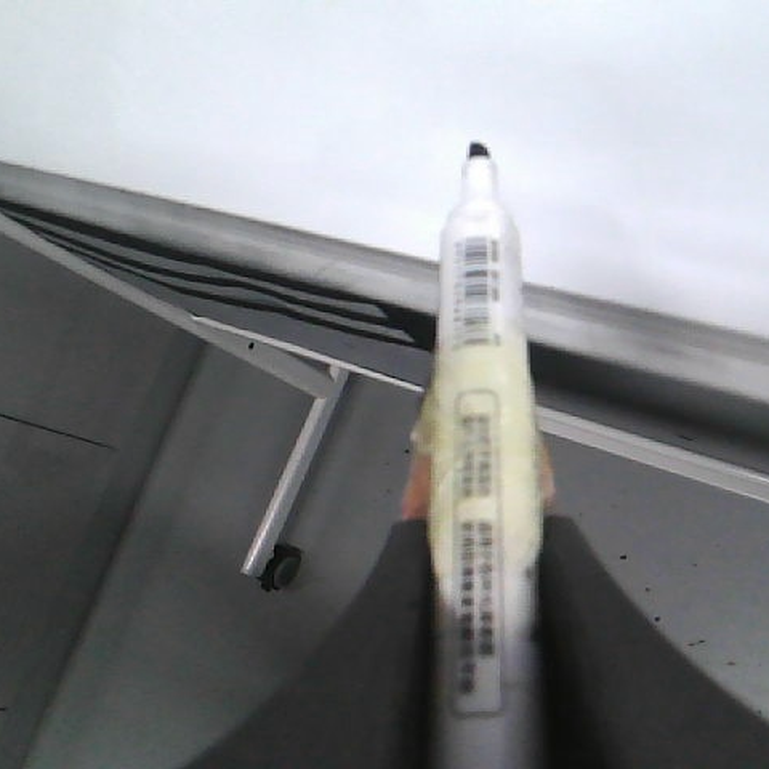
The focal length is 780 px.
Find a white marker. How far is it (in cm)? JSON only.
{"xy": [484, 503], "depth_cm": 10.5}
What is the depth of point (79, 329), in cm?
113.3
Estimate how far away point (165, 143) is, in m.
0.290
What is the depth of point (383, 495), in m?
1.182
